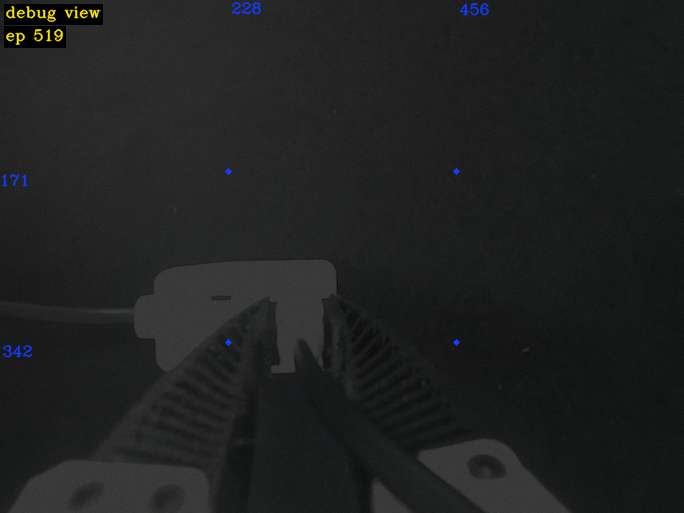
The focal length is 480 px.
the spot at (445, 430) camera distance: 9 centimeters
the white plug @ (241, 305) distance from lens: 13 centimeters
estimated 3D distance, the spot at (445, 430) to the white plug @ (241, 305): 6 centimeters
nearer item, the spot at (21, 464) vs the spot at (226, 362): the spot at (226, 362)
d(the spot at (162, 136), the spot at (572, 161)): 12 centimeters
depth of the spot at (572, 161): 14 centimeters
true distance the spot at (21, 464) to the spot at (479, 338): 14 centimeters
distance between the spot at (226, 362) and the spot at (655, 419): 12 centimeters
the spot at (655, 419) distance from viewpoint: 14 centimeters
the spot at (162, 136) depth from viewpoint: 15 centimeters
